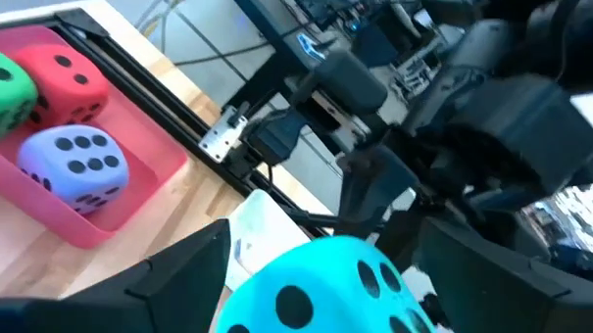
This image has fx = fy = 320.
If the green die seen at (9, 89) is the target, which direction of camera turn would correct the aim, left or right?
(A) right (B) left

(B)

To blur out the red die seen at (71, 80) for privacy, which half of the image can stay sharp, left or right?
(A) left (B) right

(B)

